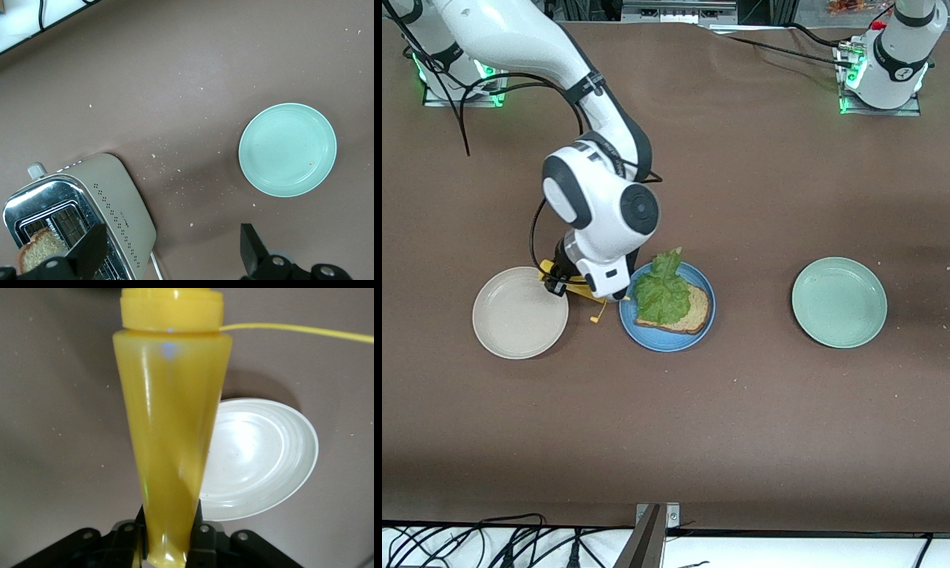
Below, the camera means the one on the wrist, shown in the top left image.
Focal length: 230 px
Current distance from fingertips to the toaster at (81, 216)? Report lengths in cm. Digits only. 24.1
